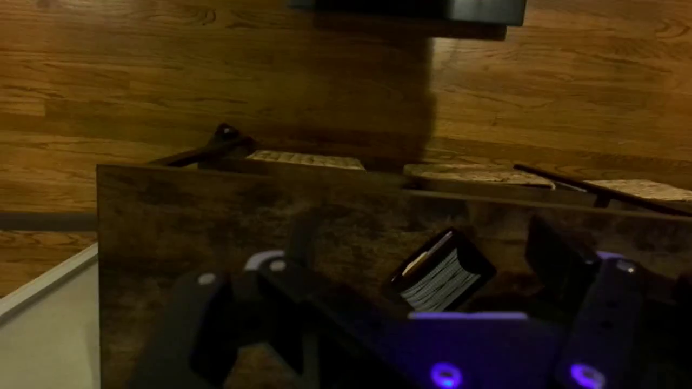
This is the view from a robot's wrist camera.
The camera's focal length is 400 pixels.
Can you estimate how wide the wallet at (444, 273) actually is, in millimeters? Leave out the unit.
113
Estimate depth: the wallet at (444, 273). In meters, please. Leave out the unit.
0.499
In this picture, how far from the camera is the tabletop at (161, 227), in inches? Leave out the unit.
19.7
